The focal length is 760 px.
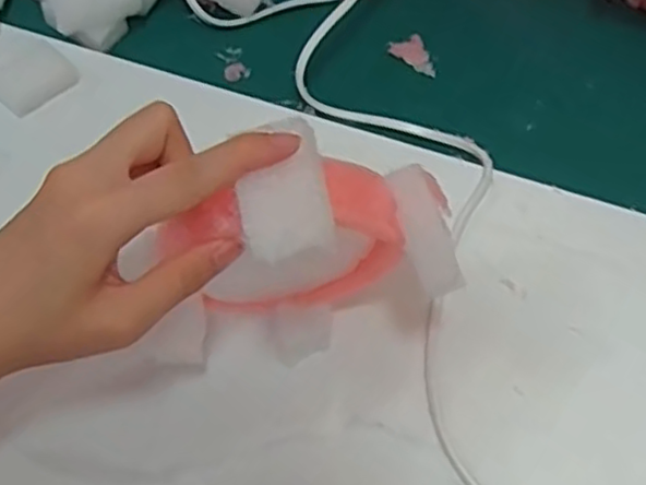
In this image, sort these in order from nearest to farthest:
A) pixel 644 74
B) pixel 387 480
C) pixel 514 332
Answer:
pixel 387 480, pixel 514 332, pixel 644 74

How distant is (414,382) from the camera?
36.1 centimetres

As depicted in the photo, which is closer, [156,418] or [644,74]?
[156,418]

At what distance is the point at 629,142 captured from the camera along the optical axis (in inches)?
17.63

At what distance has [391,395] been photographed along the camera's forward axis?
357 mm

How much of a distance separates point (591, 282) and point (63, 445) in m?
0.265

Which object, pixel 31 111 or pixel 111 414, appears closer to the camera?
pixel 111 414

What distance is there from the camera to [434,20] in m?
0.473

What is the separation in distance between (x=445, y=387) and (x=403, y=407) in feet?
0.075

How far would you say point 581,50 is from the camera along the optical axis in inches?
18.65

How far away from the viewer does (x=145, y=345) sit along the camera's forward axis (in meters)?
0.348

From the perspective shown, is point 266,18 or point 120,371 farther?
point 266,18

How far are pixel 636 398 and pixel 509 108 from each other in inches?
7.13

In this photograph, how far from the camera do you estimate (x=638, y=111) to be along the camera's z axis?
455 millimetres

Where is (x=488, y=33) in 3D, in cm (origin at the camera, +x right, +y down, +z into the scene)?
(10.2, -12.8, 47.3)

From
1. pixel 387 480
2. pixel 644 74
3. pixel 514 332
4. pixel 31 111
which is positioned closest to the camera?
pixel 387 480

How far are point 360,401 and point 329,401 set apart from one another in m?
0.015

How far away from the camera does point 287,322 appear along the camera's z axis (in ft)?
1.184

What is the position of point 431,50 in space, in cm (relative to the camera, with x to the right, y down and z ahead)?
(6.6, -11.6, 46.4)

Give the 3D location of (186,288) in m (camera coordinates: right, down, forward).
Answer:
(-0.051, 0.017, 0.281)

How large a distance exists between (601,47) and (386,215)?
0.247 metres

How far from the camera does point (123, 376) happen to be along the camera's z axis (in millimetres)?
345

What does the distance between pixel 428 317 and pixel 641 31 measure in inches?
9.74
